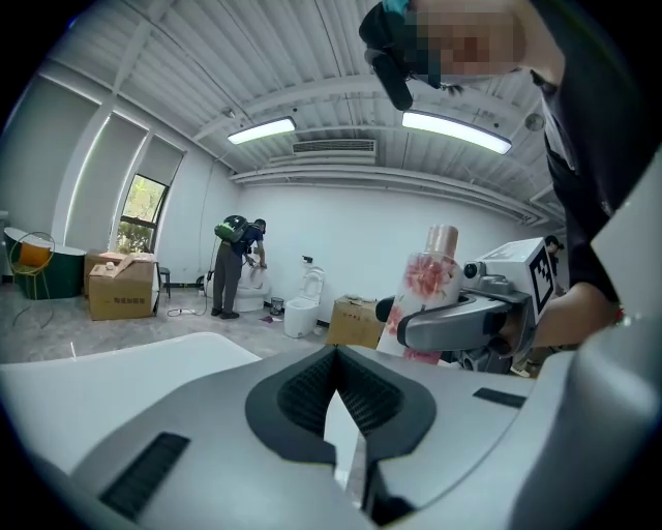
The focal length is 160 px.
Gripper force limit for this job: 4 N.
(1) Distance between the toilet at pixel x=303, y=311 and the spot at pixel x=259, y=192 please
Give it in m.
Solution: 2.87 m
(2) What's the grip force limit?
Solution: 4 N
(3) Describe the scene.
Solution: A wide-angle view shows a bright room with white walls, a grey floor and a white ceiling with long lights. Someone close by leans in from the right with a gripper device, while a person with a green backpack stands bent over near white bathroom fixtures. Cardboard boxes sit on the floor and a window lets in daylight on the left.
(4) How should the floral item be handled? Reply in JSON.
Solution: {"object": "floral bottle", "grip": "gentle but firm, around the body", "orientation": "keep upright", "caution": "avoid squeezing hard or pulling on the cap"}
